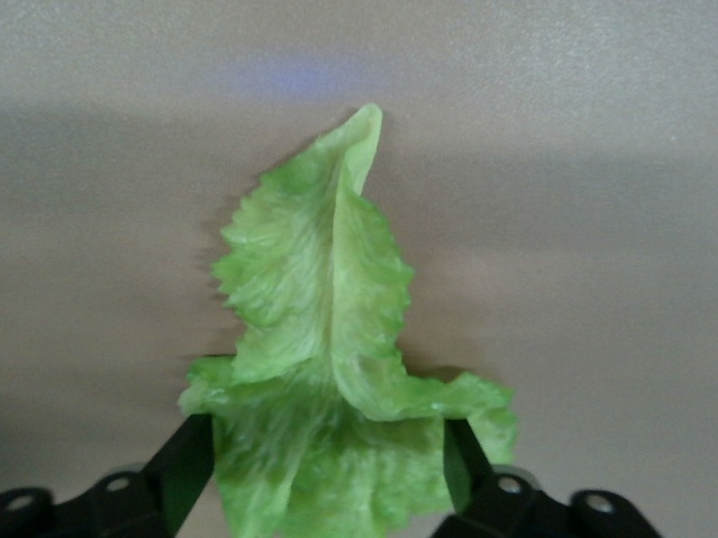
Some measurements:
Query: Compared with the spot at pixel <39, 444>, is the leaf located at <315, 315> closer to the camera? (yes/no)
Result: yes
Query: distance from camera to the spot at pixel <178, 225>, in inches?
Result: about 5.3 in
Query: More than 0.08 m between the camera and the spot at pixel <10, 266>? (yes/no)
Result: yes
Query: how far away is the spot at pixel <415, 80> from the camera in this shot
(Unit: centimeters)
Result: about 12.5 cm
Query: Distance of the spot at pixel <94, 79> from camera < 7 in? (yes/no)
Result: yes
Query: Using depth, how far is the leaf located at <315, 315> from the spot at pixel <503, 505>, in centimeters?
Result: about 7.3 cm
